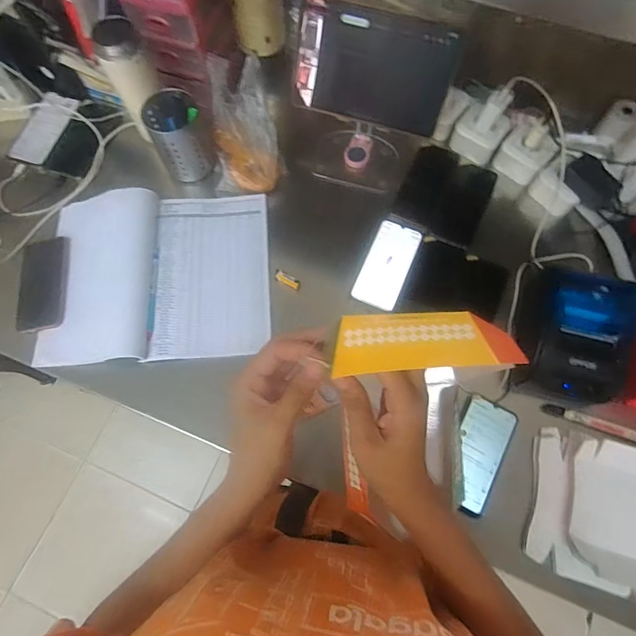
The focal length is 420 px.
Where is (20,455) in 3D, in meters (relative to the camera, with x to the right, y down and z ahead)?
(-0.943, 0.437, 1.319)

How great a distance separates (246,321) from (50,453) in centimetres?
105.5

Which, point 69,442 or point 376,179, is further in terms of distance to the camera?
point 69,442

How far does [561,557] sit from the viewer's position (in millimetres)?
547

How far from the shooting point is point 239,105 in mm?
686

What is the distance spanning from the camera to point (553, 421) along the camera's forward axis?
2.049 ft

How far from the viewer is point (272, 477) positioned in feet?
1.021

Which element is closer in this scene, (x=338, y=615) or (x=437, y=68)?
(x=338, y=615)

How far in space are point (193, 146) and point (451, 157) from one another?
0.467m

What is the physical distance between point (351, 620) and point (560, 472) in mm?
461

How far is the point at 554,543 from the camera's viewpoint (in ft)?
1.817

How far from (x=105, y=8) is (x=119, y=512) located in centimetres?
129.4

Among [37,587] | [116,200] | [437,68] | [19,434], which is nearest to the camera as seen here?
[437,68]

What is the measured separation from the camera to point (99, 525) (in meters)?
1.268

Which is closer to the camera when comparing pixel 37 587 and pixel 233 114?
pixel 233 114

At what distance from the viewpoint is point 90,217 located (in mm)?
726

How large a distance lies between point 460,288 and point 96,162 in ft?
2.295

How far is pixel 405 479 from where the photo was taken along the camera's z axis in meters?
0.321

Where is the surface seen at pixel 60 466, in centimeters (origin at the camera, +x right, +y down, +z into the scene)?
(-80.3, 46.4, 129.6)

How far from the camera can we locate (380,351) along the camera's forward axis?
0.281 m

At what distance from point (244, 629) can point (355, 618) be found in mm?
67

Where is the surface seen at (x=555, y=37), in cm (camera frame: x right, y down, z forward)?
(43.1, -50.8, 75.2)

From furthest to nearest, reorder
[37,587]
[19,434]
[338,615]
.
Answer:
[19,434], [37,587], [338,615]
